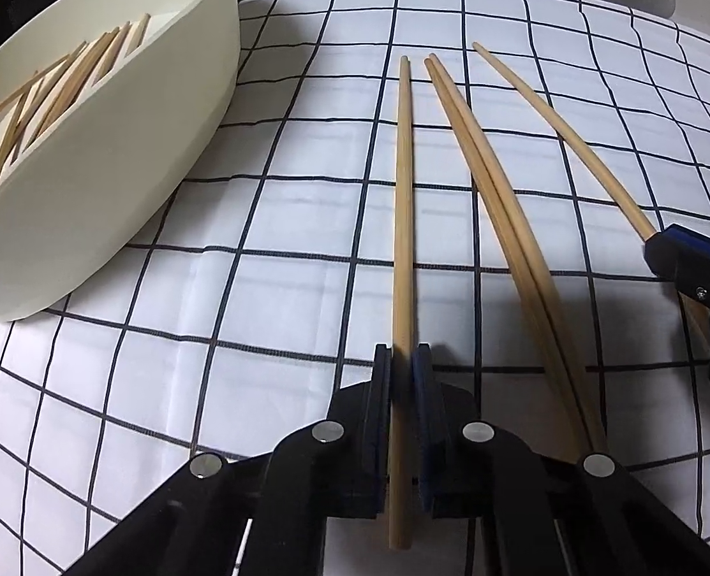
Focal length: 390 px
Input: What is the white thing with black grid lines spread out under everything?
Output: It is a checked cloth covering the surface.
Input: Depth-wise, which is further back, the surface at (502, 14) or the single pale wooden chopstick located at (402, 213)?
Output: The surface at (502, 14)
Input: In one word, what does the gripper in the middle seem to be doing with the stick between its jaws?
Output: Grasping
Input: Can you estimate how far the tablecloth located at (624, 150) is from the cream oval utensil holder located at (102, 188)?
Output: 242mm
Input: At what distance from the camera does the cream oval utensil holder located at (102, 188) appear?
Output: 120mm
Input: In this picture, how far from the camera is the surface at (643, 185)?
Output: 152mm
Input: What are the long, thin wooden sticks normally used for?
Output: Picking up food
